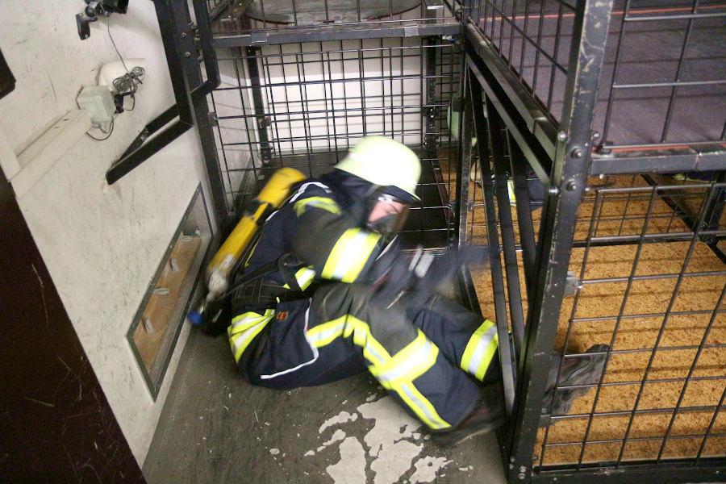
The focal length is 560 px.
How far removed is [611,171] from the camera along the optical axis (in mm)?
1101

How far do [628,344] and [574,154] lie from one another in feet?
4.38

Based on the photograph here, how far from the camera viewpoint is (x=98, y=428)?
4.63 ft

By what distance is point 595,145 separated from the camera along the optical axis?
1097 millimetres

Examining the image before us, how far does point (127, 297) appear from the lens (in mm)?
1673

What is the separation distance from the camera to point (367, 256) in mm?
1838

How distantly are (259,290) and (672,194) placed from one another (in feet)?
7.27

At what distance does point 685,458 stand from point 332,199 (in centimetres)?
135

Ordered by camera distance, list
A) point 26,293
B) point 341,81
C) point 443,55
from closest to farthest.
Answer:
point 26,293, point 341,81, point 443,55

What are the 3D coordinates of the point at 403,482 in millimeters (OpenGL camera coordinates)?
(125, -737, -1700)

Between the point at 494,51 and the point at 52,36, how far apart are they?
123cm

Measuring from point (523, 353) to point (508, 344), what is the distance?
11.7 inches

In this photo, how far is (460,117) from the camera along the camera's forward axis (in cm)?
233

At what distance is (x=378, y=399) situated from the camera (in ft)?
6.45

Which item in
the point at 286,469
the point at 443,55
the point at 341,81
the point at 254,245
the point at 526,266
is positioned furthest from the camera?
the point at 443,55

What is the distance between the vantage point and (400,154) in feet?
6.46

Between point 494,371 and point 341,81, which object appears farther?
point 341,81

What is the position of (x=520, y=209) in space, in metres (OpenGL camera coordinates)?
(0.41, 0.08, -1.43)

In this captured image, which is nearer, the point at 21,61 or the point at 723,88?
the point at 21,61

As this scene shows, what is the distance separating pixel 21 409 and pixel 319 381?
97 cm

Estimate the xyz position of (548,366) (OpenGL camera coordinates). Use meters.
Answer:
(0.46, -0.31, -1.38)

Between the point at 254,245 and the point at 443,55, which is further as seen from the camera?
the point at 443,55

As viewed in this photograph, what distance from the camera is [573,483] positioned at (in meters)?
1.62
